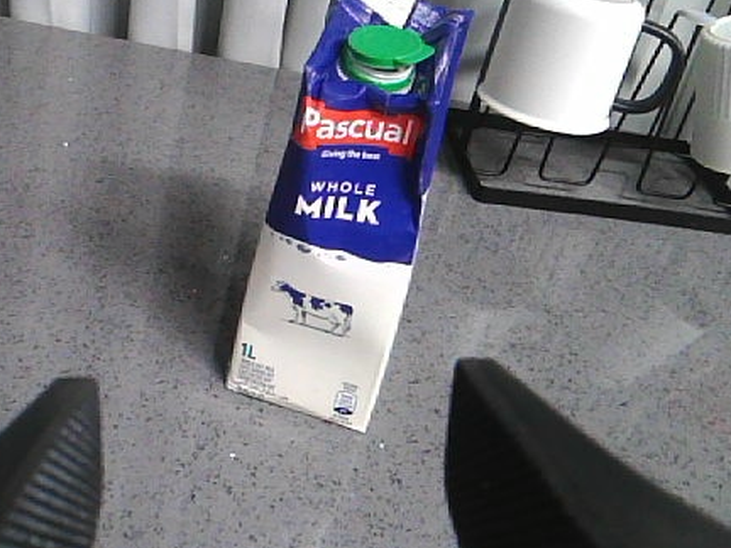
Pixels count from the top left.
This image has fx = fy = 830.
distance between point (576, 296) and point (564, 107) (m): 0.13
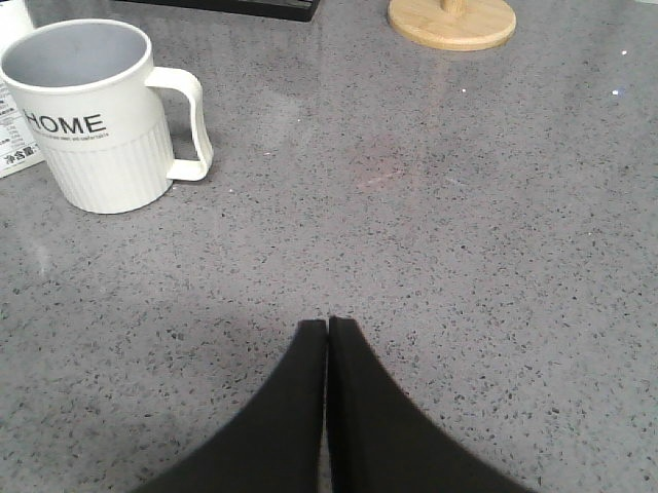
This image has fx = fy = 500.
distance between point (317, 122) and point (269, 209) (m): 0.11
